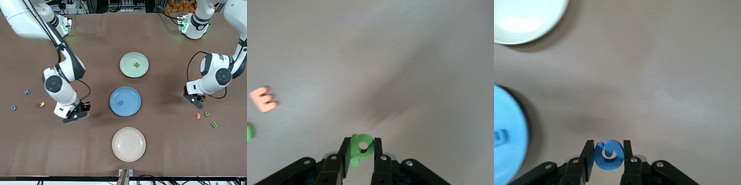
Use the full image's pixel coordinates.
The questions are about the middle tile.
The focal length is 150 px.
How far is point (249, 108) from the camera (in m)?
0.21
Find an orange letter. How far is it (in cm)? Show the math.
Position in the image: (264, 99)
Opposite edges: (257, 88), (271, 109)
Size in the image = √((271 − 257)² + (109 − 88)²) = 25 px
Actual size ≈ 3.3 cm
Depth = focal length × actual size ÷ size in the image = 150 × 3.3 ÷ 25 = 19.8 cm
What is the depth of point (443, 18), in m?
0.21
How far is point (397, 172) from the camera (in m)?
0.11
